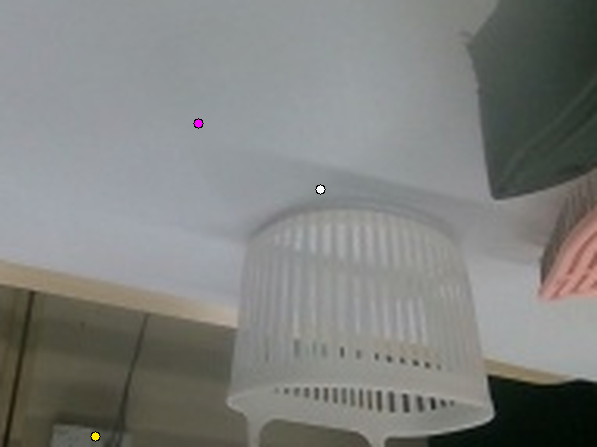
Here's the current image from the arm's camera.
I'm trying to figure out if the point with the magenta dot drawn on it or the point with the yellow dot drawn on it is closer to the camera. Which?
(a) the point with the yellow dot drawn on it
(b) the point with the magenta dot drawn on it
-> (b)
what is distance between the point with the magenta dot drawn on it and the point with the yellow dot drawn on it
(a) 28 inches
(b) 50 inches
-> (b)
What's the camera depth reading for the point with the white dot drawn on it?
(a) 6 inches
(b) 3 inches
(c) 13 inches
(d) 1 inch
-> (c)
